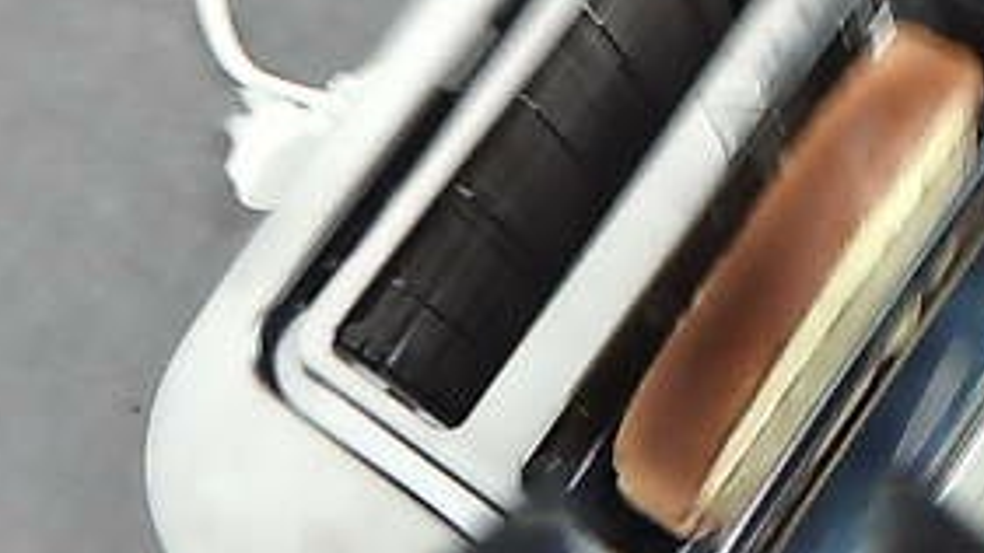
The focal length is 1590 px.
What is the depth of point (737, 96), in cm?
33.7
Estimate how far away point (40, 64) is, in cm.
60.3
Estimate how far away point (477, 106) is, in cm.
35.2
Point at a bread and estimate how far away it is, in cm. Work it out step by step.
Location: (796, 288)
Edge pixels: (650, 517), (958, 42)
Apparent span = √((958 - 650)² + (517 - 42)²) = 566 px
True span ≈ 10.7 cm
Depth = focal length · true span / apparent span = 1590 · 10.7 / 566 = 30.1 cm
